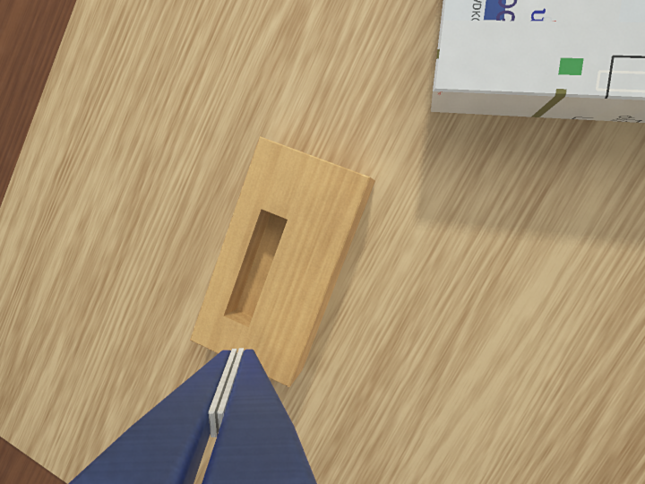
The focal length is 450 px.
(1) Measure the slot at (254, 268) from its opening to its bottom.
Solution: About 1.4 cm.
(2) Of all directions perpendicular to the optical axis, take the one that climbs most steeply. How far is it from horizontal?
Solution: About 13 deg.
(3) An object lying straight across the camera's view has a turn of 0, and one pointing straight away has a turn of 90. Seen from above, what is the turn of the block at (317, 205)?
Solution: About 69 deg.
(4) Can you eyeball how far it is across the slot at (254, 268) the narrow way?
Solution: About 1.3 cm.
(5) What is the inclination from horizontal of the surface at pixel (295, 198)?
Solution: About 0 deg.
